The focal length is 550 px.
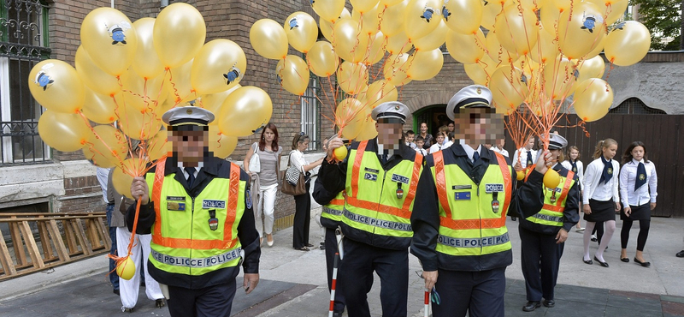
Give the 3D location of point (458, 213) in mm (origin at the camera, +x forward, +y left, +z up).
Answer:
(3738, -799, -377)

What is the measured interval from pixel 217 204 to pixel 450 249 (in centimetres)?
159

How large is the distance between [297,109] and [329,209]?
550 centimetres

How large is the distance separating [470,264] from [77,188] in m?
6.34

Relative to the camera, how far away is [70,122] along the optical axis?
3787 mm

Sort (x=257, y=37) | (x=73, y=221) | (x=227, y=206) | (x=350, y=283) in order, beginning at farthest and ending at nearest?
1. (x=73, y=221)
2. (x=257, y=37)
3. (x=350, y=283)
4. (x=227, y=206)

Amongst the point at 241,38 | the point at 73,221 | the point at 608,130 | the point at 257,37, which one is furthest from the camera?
the point at 608,130

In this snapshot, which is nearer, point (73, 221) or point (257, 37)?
point (257, 37)

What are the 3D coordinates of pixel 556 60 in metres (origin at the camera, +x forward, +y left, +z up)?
(5.22, -2.05, 0.94)

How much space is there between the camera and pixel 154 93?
4.07 meters

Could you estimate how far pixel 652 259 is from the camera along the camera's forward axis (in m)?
8.68

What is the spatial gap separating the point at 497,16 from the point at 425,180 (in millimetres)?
2296

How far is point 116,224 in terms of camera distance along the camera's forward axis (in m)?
5.93

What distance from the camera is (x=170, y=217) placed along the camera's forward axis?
3.45 m

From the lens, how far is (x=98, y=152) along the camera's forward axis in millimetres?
4027

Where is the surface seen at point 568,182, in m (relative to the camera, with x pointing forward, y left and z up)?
(6.03, -2.49, -0.26)

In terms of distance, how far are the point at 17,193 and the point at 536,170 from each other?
21.4 feet

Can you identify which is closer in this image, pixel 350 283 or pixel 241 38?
pixel 350 283

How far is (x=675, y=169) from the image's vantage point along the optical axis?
12469mm

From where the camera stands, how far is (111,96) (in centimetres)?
388

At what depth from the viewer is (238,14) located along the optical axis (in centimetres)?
878

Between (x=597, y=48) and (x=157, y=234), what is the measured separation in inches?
170
